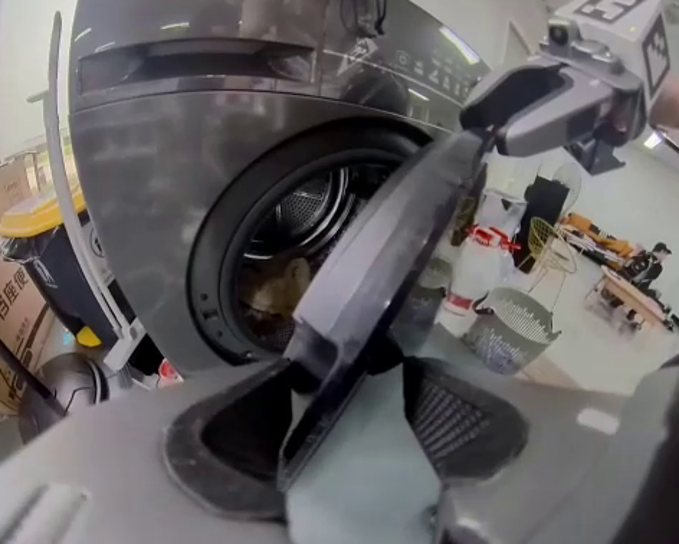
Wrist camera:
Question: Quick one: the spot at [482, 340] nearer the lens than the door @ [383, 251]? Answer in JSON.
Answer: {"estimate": false}

